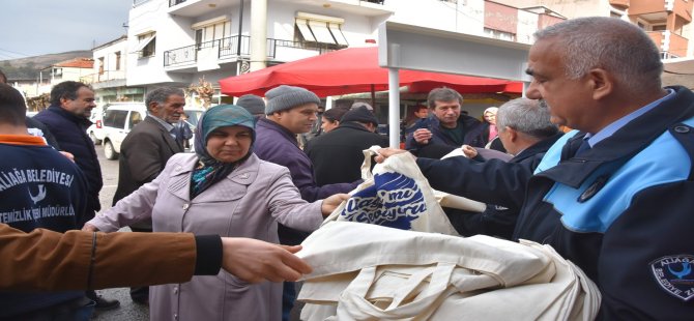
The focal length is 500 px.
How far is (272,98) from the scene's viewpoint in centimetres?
350

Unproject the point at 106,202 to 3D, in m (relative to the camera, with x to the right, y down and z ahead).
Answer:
(-4.34, 0.76, 9.06)

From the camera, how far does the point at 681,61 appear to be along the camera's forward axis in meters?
4.37

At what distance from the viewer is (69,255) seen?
4.38ft

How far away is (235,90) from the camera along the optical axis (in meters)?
7.33

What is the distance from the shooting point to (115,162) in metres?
16.2

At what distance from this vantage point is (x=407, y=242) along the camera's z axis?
1.25 meters

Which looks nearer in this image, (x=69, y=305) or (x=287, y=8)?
(x=69, y=305)

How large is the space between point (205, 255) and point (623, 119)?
120 centimetres

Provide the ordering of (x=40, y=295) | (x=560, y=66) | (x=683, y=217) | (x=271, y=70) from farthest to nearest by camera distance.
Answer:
(x=271, y=70), (x=40, y=295), (x=560, y=66), (x=683, y=217)

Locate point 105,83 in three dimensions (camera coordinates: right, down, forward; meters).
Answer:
(-17.10, -5.46, 35.59)

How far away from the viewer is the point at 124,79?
32.8 metres

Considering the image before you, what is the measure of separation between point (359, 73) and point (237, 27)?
65.9 feet

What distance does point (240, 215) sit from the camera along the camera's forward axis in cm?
241

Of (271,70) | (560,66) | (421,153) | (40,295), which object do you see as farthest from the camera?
(271,70)

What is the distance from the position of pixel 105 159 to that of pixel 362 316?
1733cm

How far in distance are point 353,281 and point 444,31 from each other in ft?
6.35

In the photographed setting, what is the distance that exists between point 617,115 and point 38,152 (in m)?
2.14

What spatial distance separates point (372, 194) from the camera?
1758mm

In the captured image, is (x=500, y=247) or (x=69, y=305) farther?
(x=69, y=305)

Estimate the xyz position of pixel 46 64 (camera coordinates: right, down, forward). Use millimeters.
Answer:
(-37137, -11825, 62125)

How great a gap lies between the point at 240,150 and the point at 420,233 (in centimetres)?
146

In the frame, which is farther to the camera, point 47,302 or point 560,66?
point 47,302
